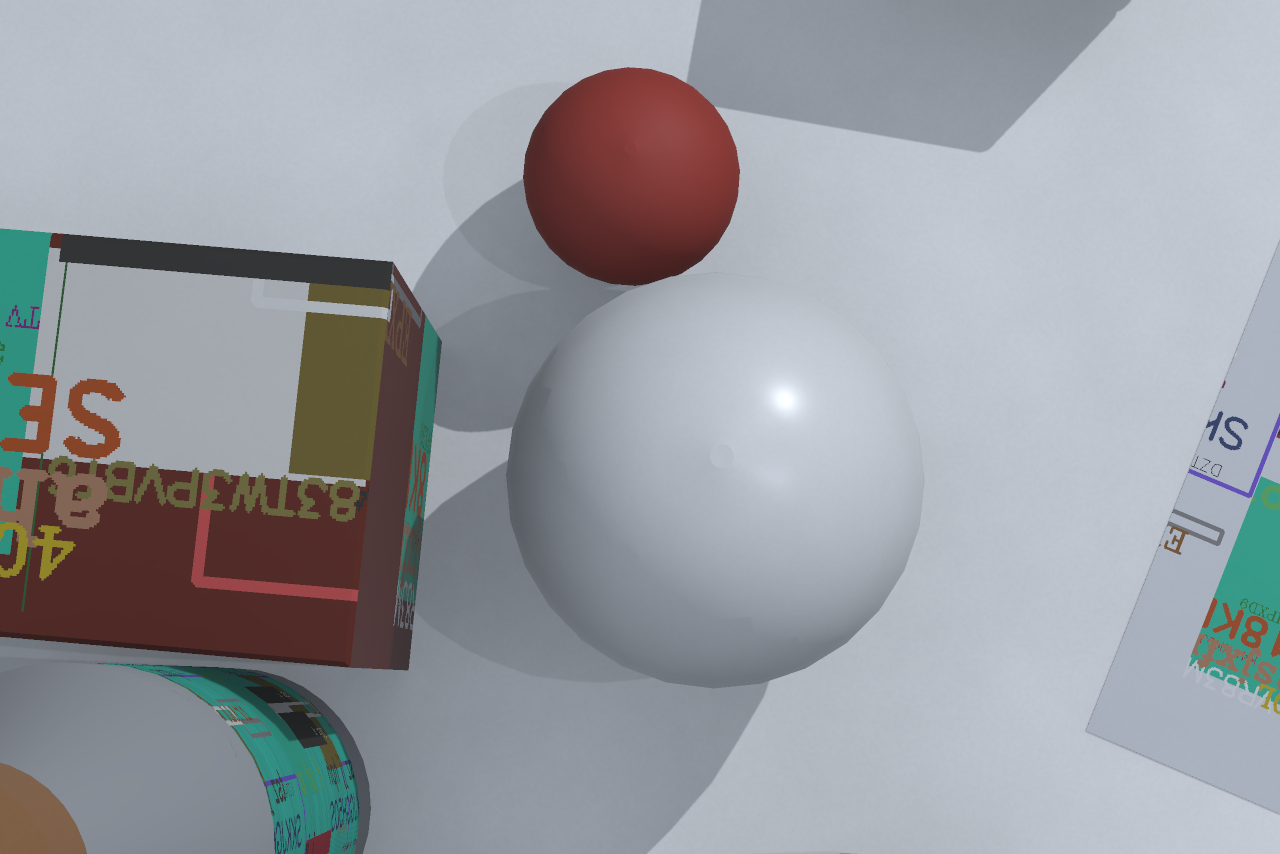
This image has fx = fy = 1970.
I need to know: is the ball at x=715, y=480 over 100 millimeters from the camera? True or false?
True
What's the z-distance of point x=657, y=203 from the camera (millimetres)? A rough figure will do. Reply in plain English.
The distance between the lens and point x=657, y=203 is 345 millimeters.
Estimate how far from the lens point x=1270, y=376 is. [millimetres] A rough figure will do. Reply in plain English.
Measured from the camera, point x=1270, y=376 is 377 millimeters away.
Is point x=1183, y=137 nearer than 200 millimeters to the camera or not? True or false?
False
